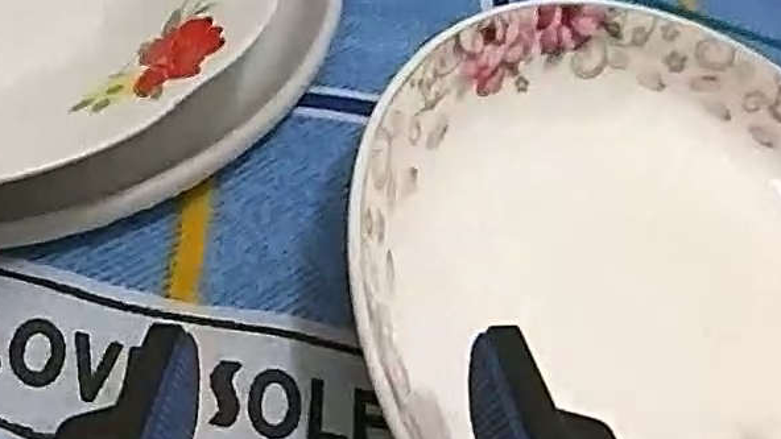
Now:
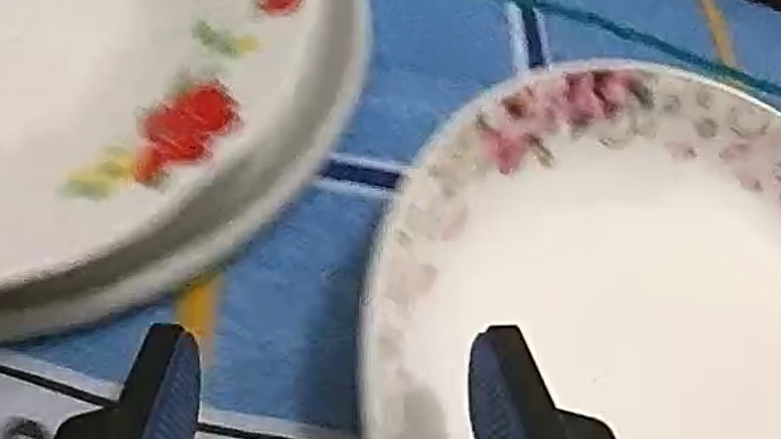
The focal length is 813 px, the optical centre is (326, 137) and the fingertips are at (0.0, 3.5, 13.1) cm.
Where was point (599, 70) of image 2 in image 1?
[568, 4]
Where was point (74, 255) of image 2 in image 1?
[82, 154]
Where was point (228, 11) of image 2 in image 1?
out of view
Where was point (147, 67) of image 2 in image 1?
[141, 7]
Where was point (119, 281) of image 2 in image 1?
[123, 190]
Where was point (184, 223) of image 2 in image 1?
[181, 133]
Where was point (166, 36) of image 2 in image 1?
out of view
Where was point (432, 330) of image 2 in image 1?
[410, 229]
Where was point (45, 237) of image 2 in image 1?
[55, 144]
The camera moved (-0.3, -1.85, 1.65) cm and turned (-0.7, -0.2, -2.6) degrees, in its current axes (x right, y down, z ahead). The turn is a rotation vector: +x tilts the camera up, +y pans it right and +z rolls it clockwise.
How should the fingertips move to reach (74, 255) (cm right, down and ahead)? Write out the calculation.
In image 1: (82, 154)
Lens distortion: small
Corrected for the turn = (82, 154) rotated by (0.7, 0.2, 2.6) degrees = (85, 133)
Parallax in y = 133 - 255 = -122 px
Pixels from centre = 133 - 137 = -4 px
Depth = (focal length * move down - pixels from centre * move ahead) / parallax = (813 * (-1.85) - (-4) * 1.65) / (-122) = (-1504.05 - (-6.6)) / (-122) = -1497.45 / (-122) = 12.3 cm
Right of the camera = (x - centre x) * depth / focal length = (74 - 326) * 12.3 / 813 = -3.8 cm
Down from the camera = (y - centre y) * depth / focal length = (255 - 137) * 12.3 / 813 = 1.8 cm
Offset = (right, down, depth) - fingertips = (-3.8, 1.8, 12.3) - (0.0, 3.5, 13.1) = (-3.8, -1.7, -0.8) cm
Between the fingers? maybe
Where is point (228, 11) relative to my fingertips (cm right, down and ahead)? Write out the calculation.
In image 1: out of view, so can't triangulate
Depth: about 17.0 cm
Right of the camera = (x - centre x) * depth / focal length = (228 - 326) * 17.0 / 813 = -2.0 cm
Down from the camera = (y - centre y) * depth / focal length = (11 - 137) * 17.0 / 813 = -2.6 cm
Offset = (right, down, depth) - fingertips = (-2.0, -2.6, 17.0) - (0.0, 3.5, 13.1) = (-2.0, -6.1, 3.9) cm
Between the fingers? no
